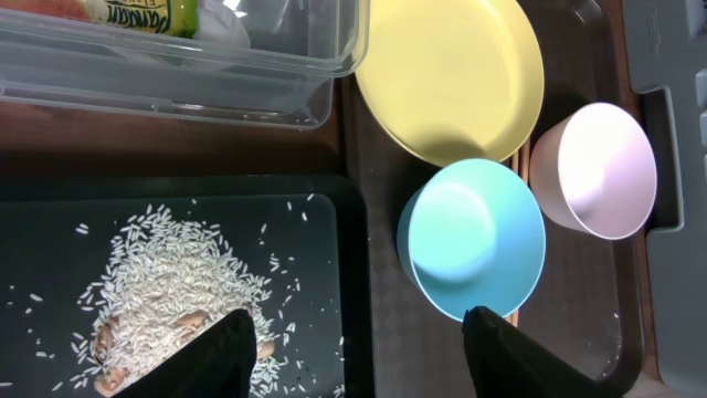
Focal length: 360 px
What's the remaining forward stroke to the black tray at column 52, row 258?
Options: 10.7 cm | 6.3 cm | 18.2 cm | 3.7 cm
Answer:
10.7 cm
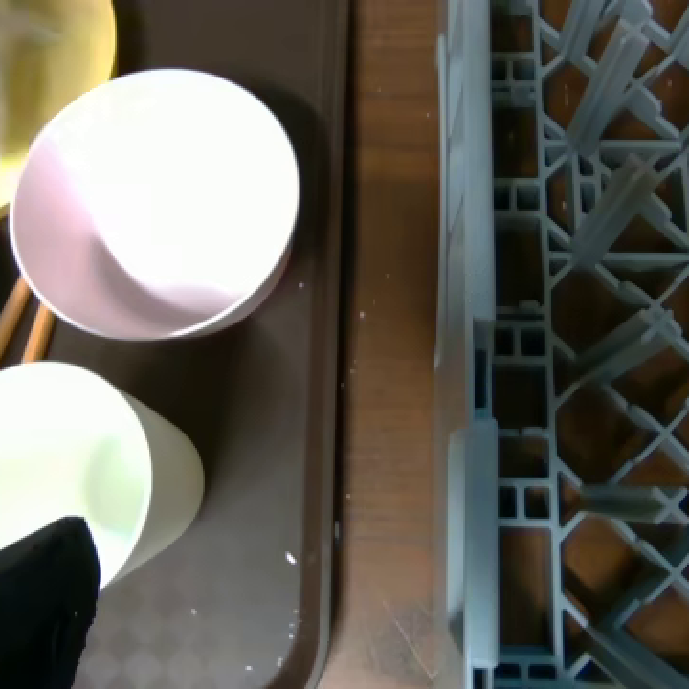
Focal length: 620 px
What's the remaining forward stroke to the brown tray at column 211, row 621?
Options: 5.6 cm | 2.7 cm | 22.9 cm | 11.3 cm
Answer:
11.3 cm
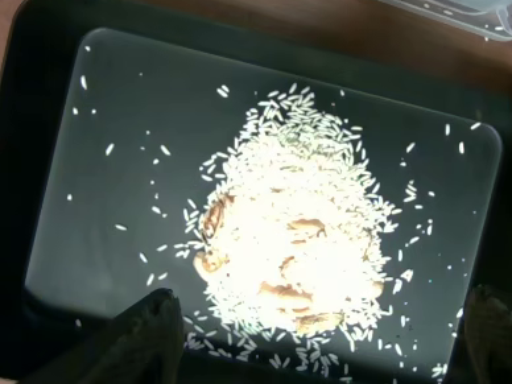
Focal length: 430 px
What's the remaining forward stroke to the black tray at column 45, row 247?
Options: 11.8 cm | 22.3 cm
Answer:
11.8 cm
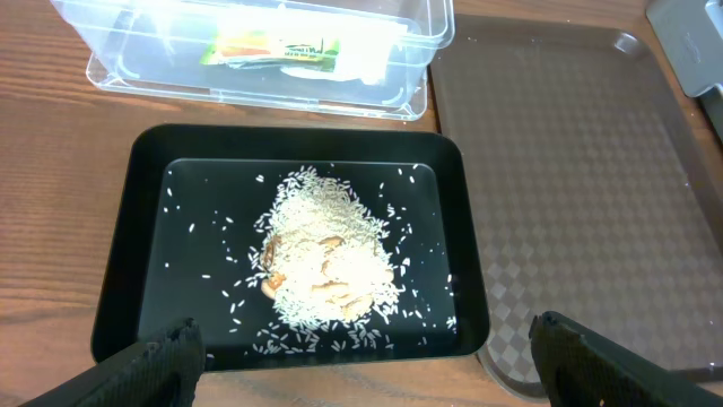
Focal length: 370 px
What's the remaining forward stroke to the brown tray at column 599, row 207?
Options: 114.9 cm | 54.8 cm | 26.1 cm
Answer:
26.1 cm
